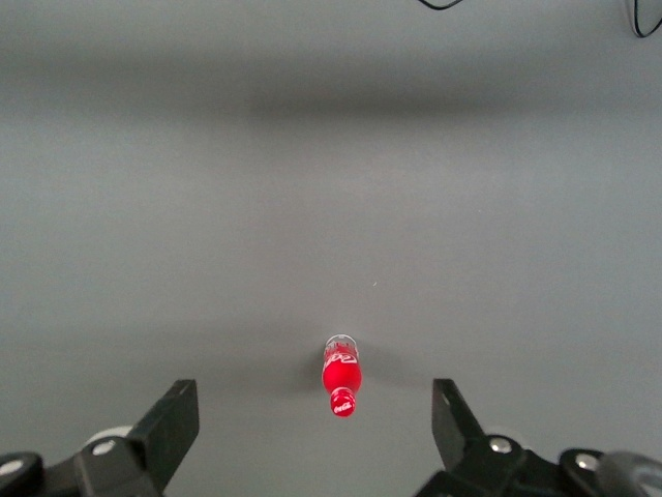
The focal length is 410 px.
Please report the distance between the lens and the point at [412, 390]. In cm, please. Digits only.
65.0
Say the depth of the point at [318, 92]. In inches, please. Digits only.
23.7
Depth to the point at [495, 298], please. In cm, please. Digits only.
63.2
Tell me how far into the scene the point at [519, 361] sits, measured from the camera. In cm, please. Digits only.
64.5
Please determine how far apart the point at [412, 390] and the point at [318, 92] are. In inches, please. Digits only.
18.9
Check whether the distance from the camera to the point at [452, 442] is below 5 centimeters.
no
